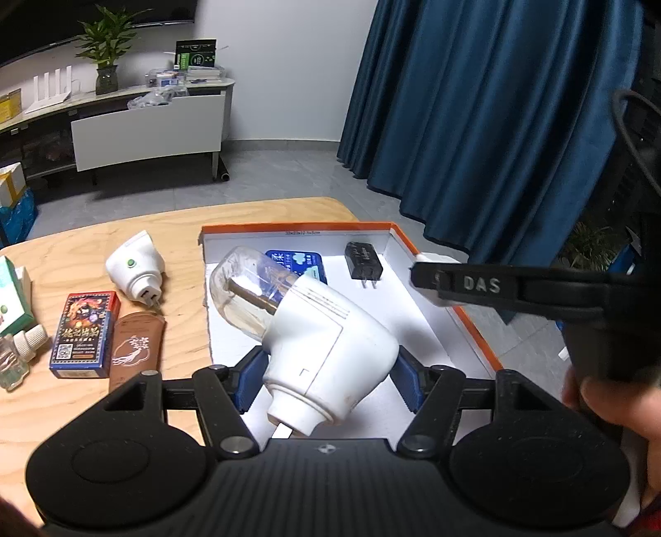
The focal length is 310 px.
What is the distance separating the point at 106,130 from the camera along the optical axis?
31.53 inches

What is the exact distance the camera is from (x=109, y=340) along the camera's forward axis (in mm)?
209

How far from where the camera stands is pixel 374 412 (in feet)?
0.746

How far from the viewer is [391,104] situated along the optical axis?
1.333 meters

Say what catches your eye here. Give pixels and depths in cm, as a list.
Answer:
- bench (174, 231): 34.8 cm
- white plug-in vaporizer (331, 343): 10.7 cm

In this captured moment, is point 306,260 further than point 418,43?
No

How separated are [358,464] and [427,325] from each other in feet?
0.900

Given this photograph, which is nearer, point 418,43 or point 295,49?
point 418,43

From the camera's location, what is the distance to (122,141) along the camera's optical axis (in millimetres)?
868

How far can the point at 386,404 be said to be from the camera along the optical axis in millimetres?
235

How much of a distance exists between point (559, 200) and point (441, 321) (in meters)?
0.770

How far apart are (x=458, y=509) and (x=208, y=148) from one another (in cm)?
127.2

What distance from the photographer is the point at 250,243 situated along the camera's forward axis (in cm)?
31.1

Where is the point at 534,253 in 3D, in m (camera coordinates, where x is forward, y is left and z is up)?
(0.824, -0.655, 0.090)

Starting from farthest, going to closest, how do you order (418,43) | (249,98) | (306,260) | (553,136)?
(249,98)
(418,43)
(553,136)
(306,260)

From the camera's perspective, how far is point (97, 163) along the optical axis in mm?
863

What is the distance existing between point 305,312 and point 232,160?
158.8 cm

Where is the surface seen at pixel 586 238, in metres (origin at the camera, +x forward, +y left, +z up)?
(1.322, -1.502, 0.251)
